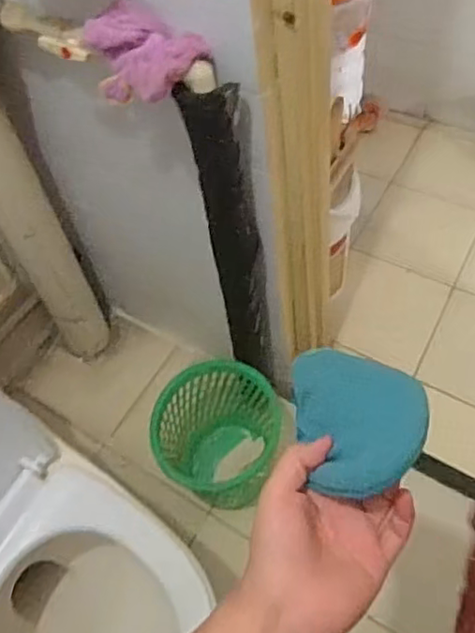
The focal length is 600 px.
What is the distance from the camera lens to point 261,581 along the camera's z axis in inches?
15.55

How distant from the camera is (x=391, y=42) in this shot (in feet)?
6.11

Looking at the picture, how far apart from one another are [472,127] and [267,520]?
189.2 cm

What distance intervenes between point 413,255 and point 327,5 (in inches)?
42.07

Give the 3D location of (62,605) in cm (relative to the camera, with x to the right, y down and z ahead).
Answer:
(-29.6, 47.4, 117.0)

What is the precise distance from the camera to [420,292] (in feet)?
5.42

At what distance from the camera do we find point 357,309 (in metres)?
1.62

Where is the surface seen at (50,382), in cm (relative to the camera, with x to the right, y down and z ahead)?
(-47.6, 14.9, 163.1)

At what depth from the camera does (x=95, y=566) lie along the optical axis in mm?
1197

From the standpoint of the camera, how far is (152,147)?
4.578 ft

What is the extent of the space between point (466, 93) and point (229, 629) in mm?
1912

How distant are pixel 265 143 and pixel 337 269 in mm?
756

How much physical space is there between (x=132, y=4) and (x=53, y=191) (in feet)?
1.95

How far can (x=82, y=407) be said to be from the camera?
1621mm

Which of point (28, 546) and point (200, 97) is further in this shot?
point (28, 546)

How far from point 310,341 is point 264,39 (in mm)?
736

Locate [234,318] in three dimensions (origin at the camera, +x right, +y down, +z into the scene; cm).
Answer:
(-0.3, -0.7, 120.8)

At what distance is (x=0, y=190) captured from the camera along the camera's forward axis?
45.03 inches

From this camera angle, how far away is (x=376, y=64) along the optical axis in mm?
1936
